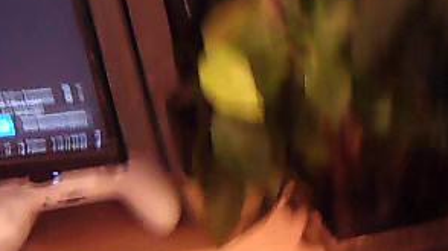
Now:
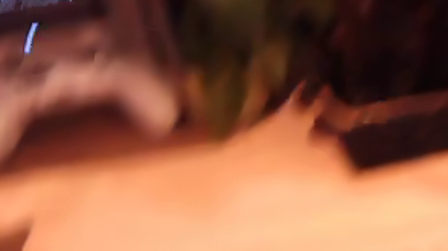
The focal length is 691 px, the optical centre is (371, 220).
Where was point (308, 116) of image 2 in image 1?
[297, 224]
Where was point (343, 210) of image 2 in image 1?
out of view
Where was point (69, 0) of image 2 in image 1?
[96, 148]
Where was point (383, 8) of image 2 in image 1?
[371, 140]
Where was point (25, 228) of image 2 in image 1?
out of view
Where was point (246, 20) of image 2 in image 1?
[252, 165]
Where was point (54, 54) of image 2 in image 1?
hidden
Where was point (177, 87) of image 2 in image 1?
[179, 192]
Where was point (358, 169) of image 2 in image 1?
out of view
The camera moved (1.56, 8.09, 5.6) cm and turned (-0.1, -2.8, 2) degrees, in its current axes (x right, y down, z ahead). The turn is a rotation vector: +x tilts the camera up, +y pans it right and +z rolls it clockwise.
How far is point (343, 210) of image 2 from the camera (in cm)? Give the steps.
Match in image 1: out of view, so can't triangulate
Estimated depth ≈ 41.0 cm
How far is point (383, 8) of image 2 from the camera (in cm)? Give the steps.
Match in image 1: (371, 140)
Lens distortion: small
Without the rotation = (371, 140) rotated by (0.1, 2.8, -2) degrees = (402, 138)
Shift in y = 138 - 8 = 130 px
Pixels from centre = 138 - 220 = -82 px
Depth = (focal length · move down - pixels from centre · move ahead) / shift = (691 · 8.09 - (-82) · 5.6) / 130 = (5590.19 - (-459.2)) / 130 = 6049.39 / 130 = 46.5 cm
